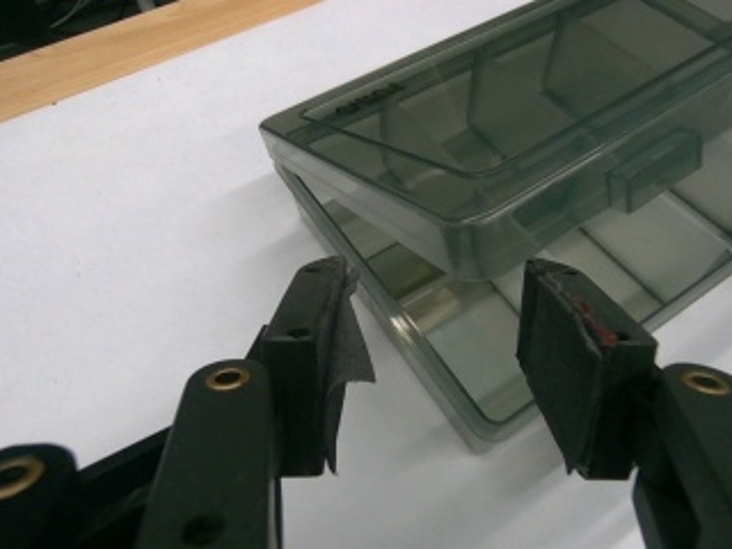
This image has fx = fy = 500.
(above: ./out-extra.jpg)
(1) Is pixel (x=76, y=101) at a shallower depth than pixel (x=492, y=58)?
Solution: No
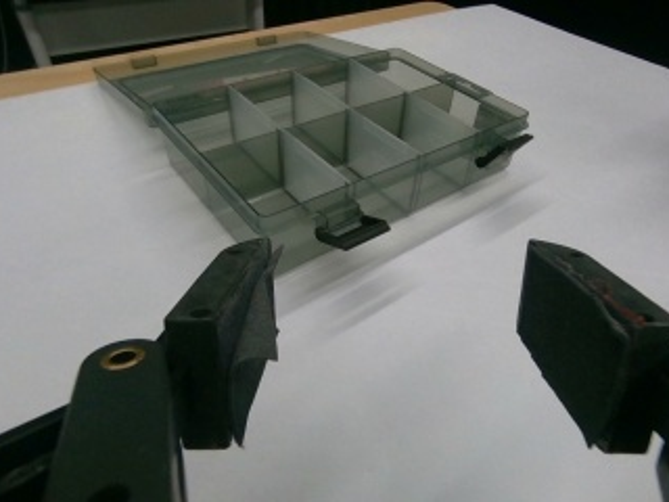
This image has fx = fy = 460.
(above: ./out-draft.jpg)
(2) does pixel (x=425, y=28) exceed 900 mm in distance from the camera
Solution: No
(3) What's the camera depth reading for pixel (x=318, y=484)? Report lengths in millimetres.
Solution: 160 mm
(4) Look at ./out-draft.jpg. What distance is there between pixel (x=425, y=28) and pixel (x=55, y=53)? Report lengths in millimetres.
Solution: 1430 mm
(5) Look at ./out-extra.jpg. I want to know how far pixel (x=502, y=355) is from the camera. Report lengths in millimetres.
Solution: 179 mm
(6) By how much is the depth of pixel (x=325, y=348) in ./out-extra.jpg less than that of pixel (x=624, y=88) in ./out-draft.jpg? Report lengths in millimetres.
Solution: 355 mm
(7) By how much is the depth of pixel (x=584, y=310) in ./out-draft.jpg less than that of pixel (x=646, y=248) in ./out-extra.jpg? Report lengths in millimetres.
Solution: 123 mm
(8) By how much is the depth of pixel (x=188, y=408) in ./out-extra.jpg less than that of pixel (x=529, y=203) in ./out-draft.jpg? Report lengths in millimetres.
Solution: 222 mm
